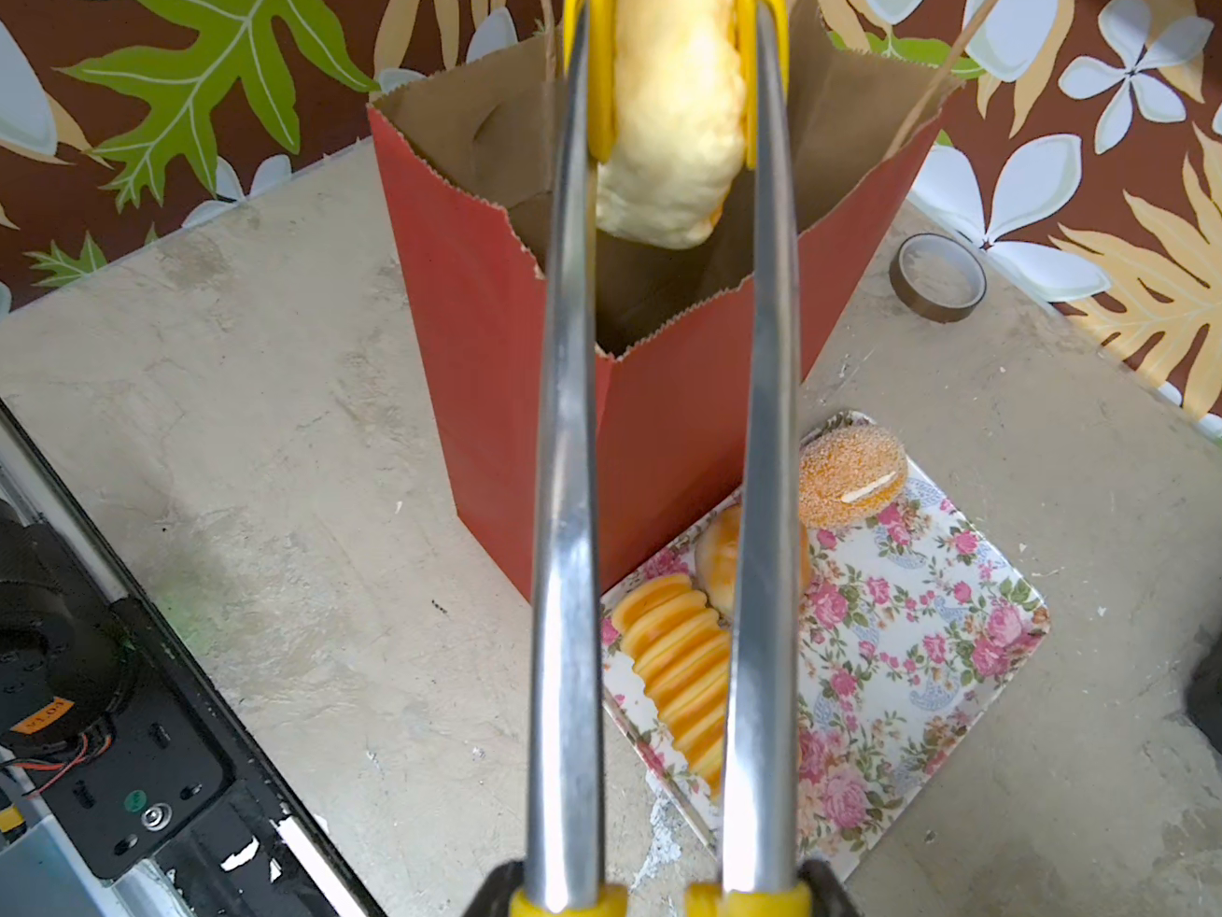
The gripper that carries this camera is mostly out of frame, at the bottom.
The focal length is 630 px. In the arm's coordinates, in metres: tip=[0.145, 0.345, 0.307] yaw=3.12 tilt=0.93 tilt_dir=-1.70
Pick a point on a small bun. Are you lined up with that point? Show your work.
Small bun: pixel (853, 464)
Going straight down, the gripper lands at: (657, 897)
Gap right in the image ≈ 0.169 m
Gap up in the image ≈ 0.239 m
Image right, in the arm's axes = (cos(yaw), sin(yaw)) = (cos(3.12), sin(3.12)) = (-1.000, 0.022)
Image up, in the arm's axes = (-sin(yaw), cos(yaw)) = (-0.022, -1.000)
Move = gap right × image right + gap up × image up = 0.169 × (-1.000, 0.022) + 0.239 × (-0.022, -1.000) = (-0.174, -0.235) m
Goal = tip + move = (0.145, 0.345) + (-0.174, -0.235) = (-0.029, 0.110) m
Length of the move = √((-0.174)² + (-0.235)²) = 0.292 m
Lined up (within 0.02 m)? 0.292 ≥ 0.02, so no
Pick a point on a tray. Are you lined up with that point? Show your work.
Tray: pixel (921, 613)
Going straight down, the gripper lands at: (657, 897)
Gap right in the image ≈ 0.235 m
Gap up in the image ≈ 0.161 m
Image right, in the arm's axes = (cos(yaw), sin(yaw)) = (cos(3.12), sin(3.12)) = (-1.000, 0.022)
Image up, in the arm's axes = (-sin(yaw), cos(yaw)) = (-0.022, -1.000)
Move = gap right × image right + gap up × image up = 0.235 × (-1.000, 0.022) + 0.161 × (-0.022, -1.000) = (-0.239, -0.156) m
Goal = tip + move = (0.145, 0.345) + (-0.239, -0.156) = (-0.094, 0.189) m
Length of the move = √((-0.239)² + (-0.156)²) = 0.285 m
Lined up (within 0.02 m)? 0.285 ≥ 0.02, so no
